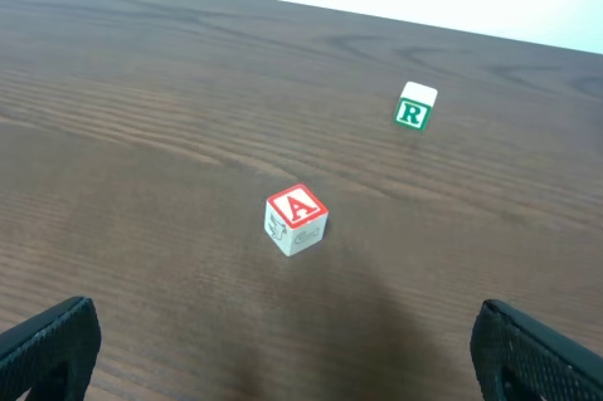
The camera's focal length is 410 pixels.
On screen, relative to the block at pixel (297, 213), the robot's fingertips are lower.
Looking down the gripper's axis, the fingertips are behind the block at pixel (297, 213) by 153 mm.
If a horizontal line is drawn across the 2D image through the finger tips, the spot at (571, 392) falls below it.
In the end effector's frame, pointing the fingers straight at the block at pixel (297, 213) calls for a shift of 10 mm right and 64 mm down.
